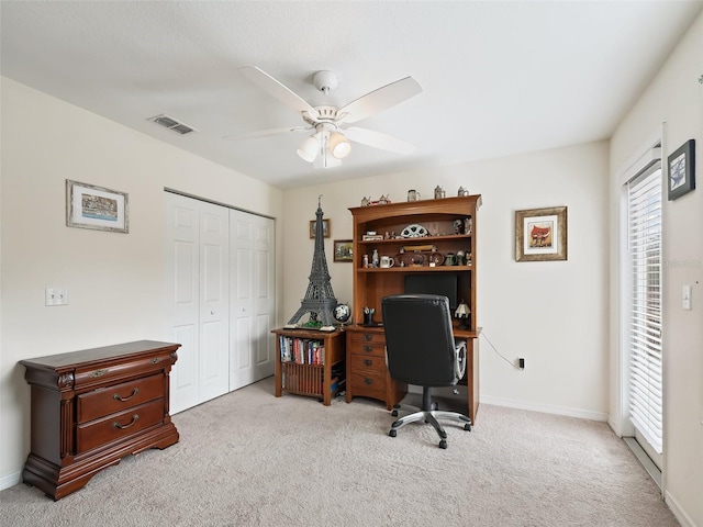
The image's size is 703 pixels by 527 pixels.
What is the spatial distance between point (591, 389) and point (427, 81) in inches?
116

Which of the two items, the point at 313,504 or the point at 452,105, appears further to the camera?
the point at 452,105

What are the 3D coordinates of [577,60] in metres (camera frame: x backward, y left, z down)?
(-1.97, -1.25, -1.13)

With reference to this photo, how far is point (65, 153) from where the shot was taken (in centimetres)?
246

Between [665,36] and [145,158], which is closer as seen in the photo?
[665,36]

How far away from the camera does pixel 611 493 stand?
205cm

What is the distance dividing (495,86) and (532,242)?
1.66 m

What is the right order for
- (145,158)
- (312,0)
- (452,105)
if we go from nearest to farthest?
(312,0) → (452,105) → (145,158)

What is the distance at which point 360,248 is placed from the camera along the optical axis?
3.95 meters

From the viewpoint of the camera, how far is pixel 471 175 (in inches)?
144

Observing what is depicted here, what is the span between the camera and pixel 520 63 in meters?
1.99

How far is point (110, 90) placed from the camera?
2.30 meters

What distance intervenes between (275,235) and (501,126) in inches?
116

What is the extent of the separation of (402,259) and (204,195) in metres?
2.17

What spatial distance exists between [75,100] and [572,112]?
351 centimetres

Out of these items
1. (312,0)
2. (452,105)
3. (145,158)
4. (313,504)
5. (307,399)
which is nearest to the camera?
(312,0)

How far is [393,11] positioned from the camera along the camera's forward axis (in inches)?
63.4

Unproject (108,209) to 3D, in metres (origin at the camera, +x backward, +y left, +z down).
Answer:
(-2.71, 1.86, -0.42)

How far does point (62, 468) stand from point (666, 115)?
156 inches

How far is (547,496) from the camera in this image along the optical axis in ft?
6.66

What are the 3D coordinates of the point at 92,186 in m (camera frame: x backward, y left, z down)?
(-2.61, 1.90, -0.57)

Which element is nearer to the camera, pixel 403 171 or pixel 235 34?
pixel 235 34

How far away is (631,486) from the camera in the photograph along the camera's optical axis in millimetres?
2105
